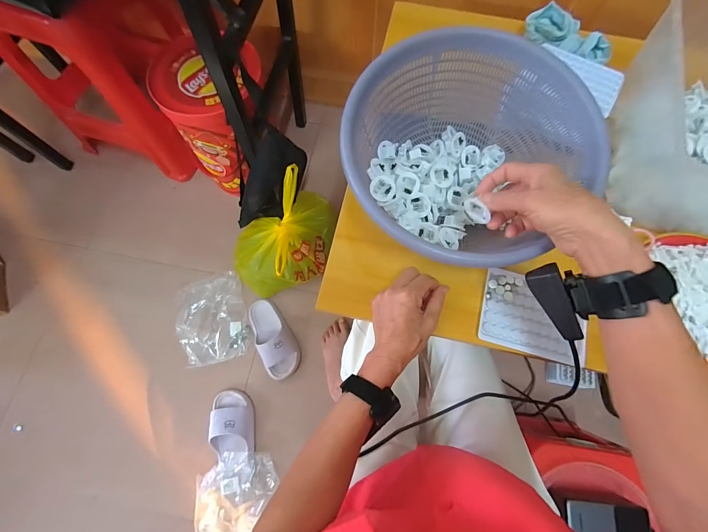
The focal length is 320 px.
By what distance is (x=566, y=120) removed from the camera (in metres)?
0.387

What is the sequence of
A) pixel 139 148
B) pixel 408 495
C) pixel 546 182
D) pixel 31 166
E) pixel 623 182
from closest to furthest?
pixel 546 182 → pixel 408 495 → pixel 623 182 → pixel 139 148 → pixel 31 166

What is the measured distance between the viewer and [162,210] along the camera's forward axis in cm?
112.0

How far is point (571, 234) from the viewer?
0.876ft

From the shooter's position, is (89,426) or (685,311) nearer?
(685,311)

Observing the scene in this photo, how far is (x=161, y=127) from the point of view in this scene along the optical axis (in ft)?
2.953

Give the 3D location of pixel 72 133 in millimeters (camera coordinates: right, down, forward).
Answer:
(-893, -421, 1008)

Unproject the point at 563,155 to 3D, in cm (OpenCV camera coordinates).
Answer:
(26.6, -14.1, 40.4)

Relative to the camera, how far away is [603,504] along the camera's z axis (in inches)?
19.25

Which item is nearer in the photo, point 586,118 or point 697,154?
point 586,118

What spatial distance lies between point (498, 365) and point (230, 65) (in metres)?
0.933

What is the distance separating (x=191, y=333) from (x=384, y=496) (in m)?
0.670

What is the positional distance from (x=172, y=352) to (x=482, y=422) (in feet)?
3.015

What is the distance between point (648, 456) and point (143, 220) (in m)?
1.302

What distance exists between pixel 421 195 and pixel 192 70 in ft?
2.342

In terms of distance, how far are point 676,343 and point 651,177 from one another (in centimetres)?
30.2

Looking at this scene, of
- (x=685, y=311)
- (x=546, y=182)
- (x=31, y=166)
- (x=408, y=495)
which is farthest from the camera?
(x=31, y=166)

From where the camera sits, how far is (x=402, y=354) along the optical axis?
1.155ft

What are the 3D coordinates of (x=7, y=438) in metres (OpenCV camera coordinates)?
(-0.843, 0.420, 0.772)

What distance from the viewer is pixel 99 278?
0.970m

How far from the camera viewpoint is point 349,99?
0.359 m

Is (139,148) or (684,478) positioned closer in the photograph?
(684,478)

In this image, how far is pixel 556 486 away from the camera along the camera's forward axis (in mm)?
542
